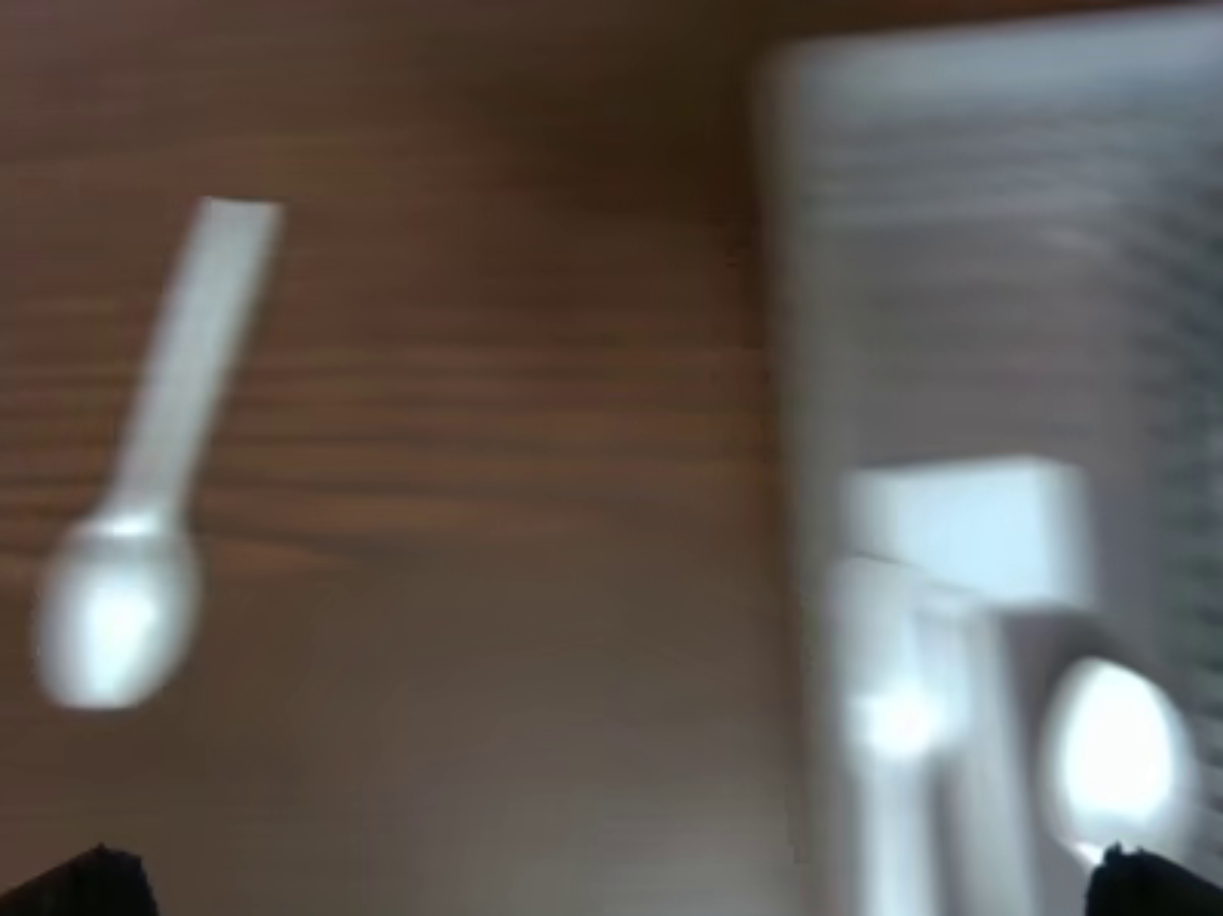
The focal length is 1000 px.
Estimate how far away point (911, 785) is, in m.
0.31
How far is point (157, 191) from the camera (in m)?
0.32
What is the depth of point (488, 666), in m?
0.31
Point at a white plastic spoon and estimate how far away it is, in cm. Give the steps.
Position in the image: (124, 577)
Endpoints: (97, 705), (205, 199)
Size in the image = sqrt((205 - 97)^2 + (705 - 199)^2) = 517 px
Actual size: about 16.5 cm
Distance from the camera = focal length * actual size / size in the image = 1000 * 16.5 / 517 = 31.9 cm
